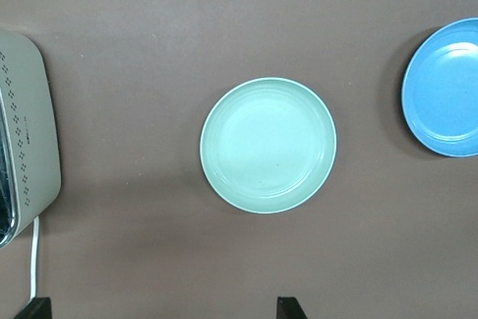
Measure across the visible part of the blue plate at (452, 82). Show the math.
True span ≈ 19.0 cm
Edge pixels: (451, 24), (451, 156)
Span in the image = 156 − 24 = 132 px
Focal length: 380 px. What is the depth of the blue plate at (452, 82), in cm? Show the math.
Distance from the camera = focal length × true span ÷ span in the image = 380 × 19.0 ÷ 132 = 54.7 cm
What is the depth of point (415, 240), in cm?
61.1
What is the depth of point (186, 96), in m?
0.555
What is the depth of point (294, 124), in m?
0.562
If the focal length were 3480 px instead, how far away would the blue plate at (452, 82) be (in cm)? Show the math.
Distance from the camera = focal length × true span ÷ span in the image = 3480 × 19.0 ÷ 132 = 500.9 cm
